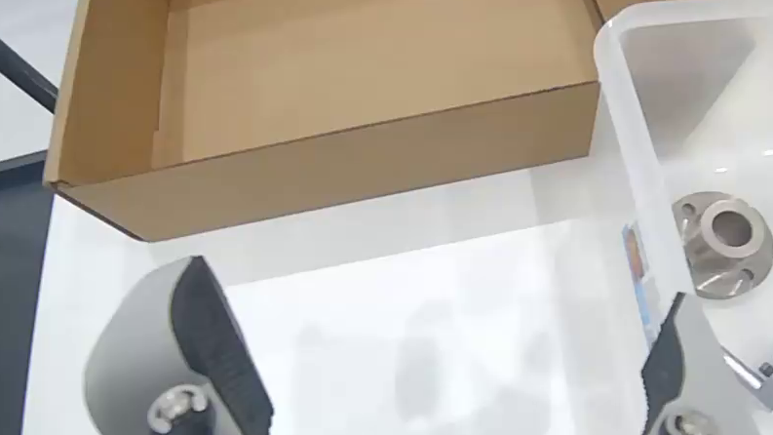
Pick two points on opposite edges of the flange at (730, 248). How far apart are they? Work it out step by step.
True span ≈ 5.3 cm
Endpoints: (714, 192), (743, 294)
Apparent span = √((743 − 714)² + (294 − 192)²) = 106 px
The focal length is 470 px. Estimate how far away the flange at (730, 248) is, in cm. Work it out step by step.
Distance = focal length × true span / apparent span = 470 × 5.3 / 106 = 23.5 cm
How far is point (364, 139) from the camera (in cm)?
21.8
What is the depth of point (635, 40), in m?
0.176
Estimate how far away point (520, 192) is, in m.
0.258
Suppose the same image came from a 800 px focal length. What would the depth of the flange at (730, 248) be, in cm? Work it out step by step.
Distance = focal length × true span / apparent span = 800 × 5.3 / 106 = 40.0 cm
